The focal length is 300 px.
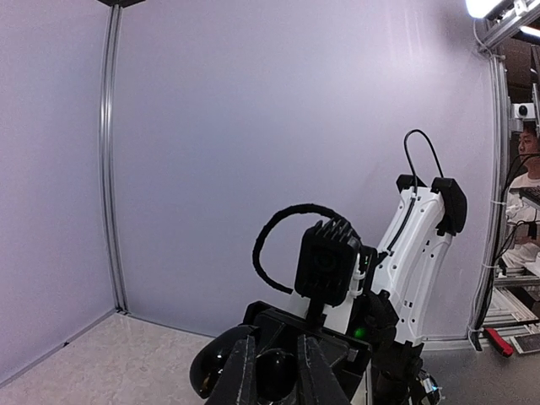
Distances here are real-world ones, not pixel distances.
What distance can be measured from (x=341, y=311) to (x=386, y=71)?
563 millimetres

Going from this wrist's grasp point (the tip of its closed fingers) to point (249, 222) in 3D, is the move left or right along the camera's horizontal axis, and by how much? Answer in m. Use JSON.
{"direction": "left", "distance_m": 0.052}

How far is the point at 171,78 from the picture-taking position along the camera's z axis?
705mm

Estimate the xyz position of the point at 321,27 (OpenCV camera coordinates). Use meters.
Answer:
(0.116, -0.404, 0.600)

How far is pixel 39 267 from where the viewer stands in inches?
21.86

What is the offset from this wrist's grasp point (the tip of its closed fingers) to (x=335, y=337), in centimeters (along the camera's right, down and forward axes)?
(4.4, 4.3, 9.7)

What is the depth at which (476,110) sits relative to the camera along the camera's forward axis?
0.542 meters

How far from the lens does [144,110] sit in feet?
2.416

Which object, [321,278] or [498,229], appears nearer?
[321,278]

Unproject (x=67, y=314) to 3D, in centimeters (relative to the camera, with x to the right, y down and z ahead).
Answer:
(-54.2, 29.6, 62.8)

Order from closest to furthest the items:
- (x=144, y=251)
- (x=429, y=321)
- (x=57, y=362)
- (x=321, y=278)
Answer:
1. (x=321, y=278)
2. (x=57, y=362)
3. (x=429, y=321)
4. (x=144, y=251)

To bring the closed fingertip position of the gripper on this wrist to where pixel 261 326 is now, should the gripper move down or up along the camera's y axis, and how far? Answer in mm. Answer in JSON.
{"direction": "down", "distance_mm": 36}

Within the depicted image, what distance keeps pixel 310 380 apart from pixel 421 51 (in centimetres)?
70.3

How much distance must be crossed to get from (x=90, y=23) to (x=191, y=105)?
1.377 ft

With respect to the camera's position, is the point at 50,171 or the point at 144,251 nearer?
the point at 50,171

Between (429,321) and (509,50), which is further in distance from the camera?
(429,321)

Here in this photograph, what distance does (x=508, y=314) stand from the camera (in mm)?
665

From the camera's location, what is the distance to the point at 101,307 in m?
0.767

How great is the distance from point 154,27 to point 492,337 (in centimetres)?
122.4

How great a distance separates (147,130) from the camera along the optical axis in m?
0.743

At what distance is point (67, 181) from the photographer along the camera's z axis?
0.650 m

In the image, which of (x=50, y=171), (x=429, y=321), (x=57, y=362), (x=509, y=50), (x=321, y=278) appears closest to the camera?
(x=321, y=278)

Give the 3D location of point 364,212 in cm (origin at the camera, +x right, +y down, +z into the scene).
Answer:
(20.7, 2.0, 64.0)

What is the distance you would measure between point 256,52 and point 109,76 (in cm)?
45.3

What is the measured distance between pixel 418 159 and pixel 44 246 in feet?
2.940

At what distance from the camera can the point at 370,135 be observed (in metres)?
0.612

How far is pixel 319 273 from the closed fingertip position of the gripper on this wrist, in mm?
100
